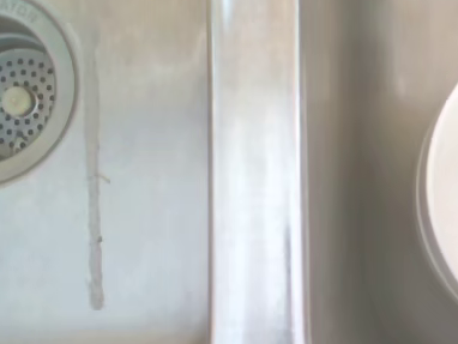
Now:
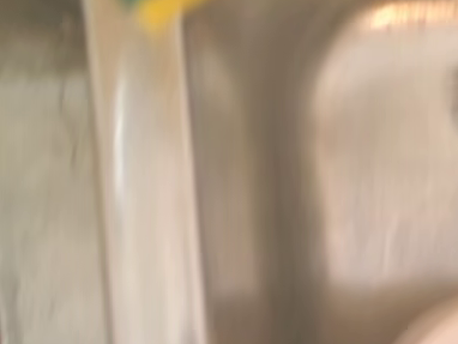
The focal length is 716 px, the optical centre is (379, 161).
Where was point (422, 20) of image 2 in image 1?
out of view
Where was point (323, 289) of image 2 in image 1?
[386, 60]
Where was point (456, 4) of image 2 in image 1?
out of view
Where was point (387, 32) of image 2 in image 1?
out of view
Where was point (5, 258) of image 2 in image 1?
[88, 9]
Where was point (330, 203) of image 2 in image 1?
out of view
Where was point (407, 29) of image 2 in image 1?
out of view
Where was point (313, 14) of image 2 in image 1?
out of view
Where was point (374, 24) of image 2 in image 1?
out of view
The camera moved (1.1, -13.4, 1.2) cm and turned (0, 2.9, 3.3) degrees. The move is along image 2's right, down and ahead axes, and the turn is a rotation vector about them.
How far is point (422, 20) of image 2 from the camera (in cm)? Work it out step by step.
In image 1: out of view, so can't triangulate
Depth ~ 42.7 cm
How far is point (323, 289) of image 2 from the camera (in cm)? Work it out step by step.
In image 1: (386, 60)
Lens distortion: small
Corrected for the turn = (386, 60) rotated by (0, -2.9, -3.3) degrees = (344, 61)
Parallax in y = 61 - 289 = -228 px
Pixels from centre = 61 - 161 = -100 px
Depth = (focal length * move down - pixels from centre * move ahead) / parallax = (716 * (-13.4) - (-100) * 1.2) / (-228) = (-9594.4 - (-120)) / (-228) = -9474.4 / (-228) = 41.6 cm
